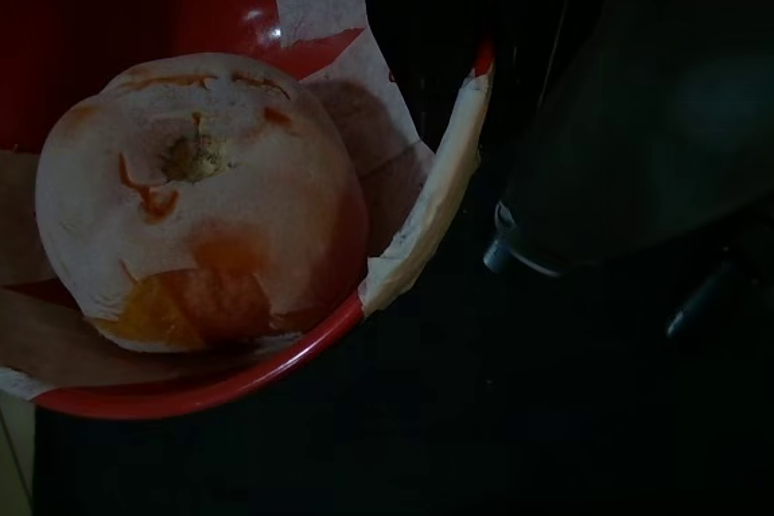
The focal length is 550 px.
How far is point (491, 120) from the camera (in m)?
0.078
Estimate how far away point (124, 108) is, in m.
0.106
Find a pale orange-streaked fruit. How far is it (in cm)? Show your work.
Pixel: (199, 201)
Opposite edges: (39, 231), (354, 173)
Apparent span = sqrt((354 - 39)**2 + (231 - 173)**2) = 320 px
Actual span ~ 6.0 cm
Distance = focal length * actual span / apparent span = 550 * 6.0 / 320 = 10.3 cm
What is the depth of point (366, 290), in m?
0.086
